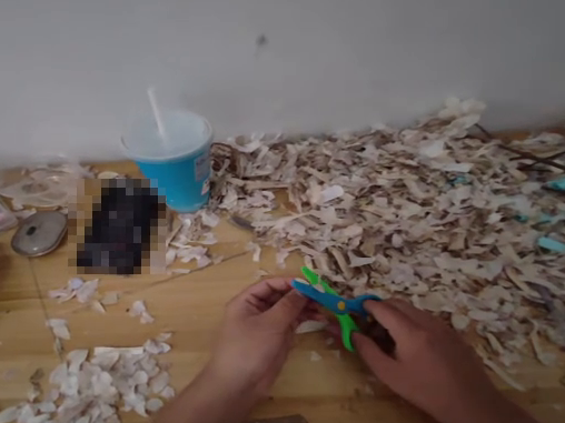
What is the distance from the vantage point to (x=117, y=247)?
0.403 metres

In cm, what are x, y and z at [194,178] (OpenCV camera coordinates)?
(-9.8, -4.9, 37.9)

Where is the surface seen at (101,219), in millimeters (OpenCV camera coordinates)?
(-226, 13, 404)

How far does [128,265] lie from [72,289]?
72mm

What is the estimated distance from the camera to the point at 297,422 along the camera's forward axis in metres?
0.305

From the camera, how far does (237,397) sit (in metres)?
0.255

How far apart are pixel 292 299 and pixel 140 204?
24.0 centimetres

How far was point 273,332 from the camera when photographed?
0.282 metres

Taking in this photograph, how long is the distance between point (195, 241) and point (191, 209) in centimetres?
6.0

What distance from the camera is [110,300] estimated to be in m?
0.360

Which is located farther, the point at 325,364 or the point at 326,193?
the point at 326,193

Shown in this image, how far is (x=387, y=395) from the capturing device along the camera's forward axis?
0.332 meters

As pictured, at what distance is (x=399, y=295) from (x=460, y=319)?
60 millimetres

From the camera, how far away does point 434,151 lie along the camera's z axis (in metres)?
0.494

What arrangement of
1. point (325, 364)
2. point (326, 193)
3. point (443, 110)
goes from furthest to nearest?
1. point (443, 110)
2. point (326, 193)
3. point (325, 364)

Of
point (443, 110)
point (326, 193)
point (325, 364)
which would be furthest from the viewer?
point (443, 110)

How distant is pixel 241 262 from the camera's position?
41.2cm

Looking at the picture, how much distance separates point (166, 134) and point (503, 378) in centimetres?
44.1

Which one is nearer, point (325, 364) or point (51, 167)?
point (325, 364)

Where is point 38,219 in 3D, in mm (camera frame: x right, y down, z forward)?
(-323, 13, 413)

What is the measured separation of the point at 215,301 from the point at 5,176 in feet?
1.321

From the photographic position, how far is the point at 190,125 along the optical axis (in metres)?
0.352
